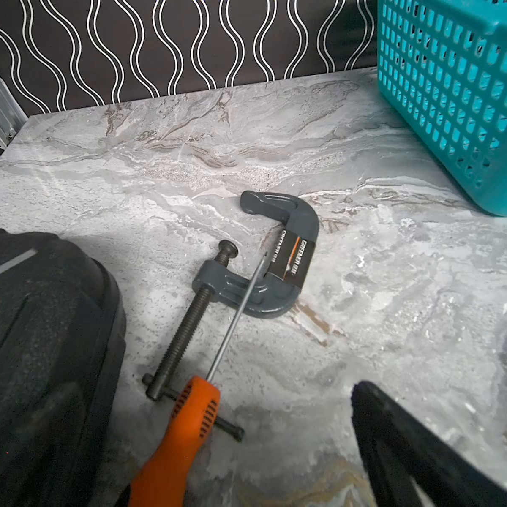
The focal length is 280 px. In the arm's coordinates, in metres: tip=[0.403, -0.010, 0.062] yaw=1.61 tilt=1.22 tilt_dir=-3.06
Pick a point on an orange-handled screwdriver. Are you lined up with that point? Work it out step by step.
Orange-handled screwdriver: at (158, 484)
Spot straight below the gripper: (232, 434)
Gap right in the image ≈ -0.028 m
Gap up in the image ≈ -0.018 m
Image right, in the arm's axes = (cos(yaw), sin(yaw)) = (cos(1.61), sin(1.61)) = (-0.039, 0.999)
Image up, in the arm's axes = (-sin(yaw), cos(yaw)) = (-0.999, -0.039)
Move = gap right × image right + gap up × image up = -0.028 × (-0.039, 0.999) + (-0.018) × (-0.999, -0.039) = (0.019, -0.027) m
Target = tip + move = (0.403, -0.010) + (0.019, -0.027) = (0.422, -0.037) m
Length of the move = √(0.019² + (-0.027)²) = 0.033 m
Lined up (within 0.02 m)? 0.033 ≥ 0.02, so no
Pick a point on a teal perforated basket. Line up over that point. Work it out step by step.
Teal perforated basket: at (505, 80)
Spot straight below the gripper: (232, 434)
Gap right in the image ≈ 0.152 m
Gap up in the image ≈ 0.127 m
Image right, in the arm's axes = (cos(yaw), sin(yaw)) = (cos(1.61), sin(1.61)) = (-0.039, 0.999)
Image up, in the arm's axes = (-sin(yaw), cos(yaw)) = (-0.999, -0.039)
Move = gap right × image right + gap up × image up = 0.152 × (-0.039, 0.999) + 0.127 × (-0.999, -0.039) = (-0.133, 0.147) m
Target = tip + move = (0.403, -0.010) + (-0.133, 0.147) = (0.270, 0.137) m
Length of the move = √((-0.133)² + 0.147²) = 0.198 m
Lined up before moving (within 0.02 m)? 0.198 ≥ 0.02, so no
